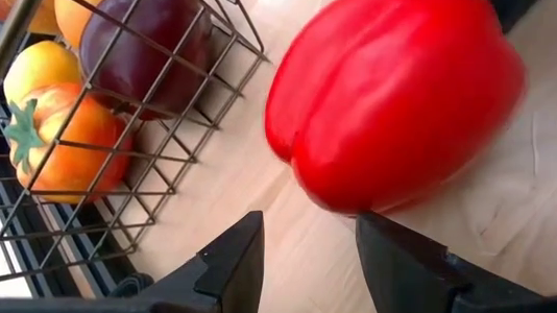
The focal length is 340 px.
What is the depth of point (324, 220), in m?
0.17
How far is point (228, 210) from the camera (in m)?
0.20
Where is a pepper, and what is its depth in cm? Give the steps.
Position in the image: (400, 86)
Endpoints: (293, 167), (493, 9)
Size in the image = sqrt((493 - 293)^2 + (167 - 9)^2) = 255 px
Real size ≈ 7.5 cm
Depth = focal length * real size / size in the image = 340 * 7.5 / 255 = 10.0 cm
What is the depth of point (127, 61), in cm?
17.2
